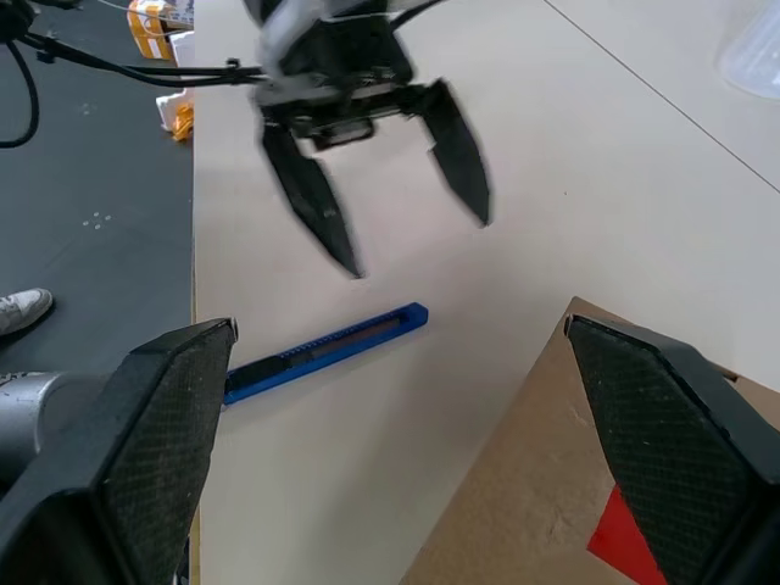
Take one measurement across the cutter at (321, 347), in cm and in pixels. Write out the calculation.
True span ≈ 1.5 cm
Edges: (318, 338), (329, 365)
Apparent span = √((329 - 318)² + (365 - 338)²) = 29 px
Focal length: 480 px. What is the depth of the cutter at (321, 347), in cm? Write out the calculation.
Depth = focal length × true span / apparent span = 480 × 1.5 / 29 = 24.8 cm
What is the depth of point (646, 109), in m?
0.384
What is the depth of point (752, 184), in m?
0.322
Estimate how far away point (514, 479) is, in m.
0.150
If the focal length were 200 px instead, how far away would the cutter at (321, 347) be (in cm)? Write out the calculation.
Depth = focal length × true span / apparent span = 200 × 1.5 / 29 = 10.3 cm
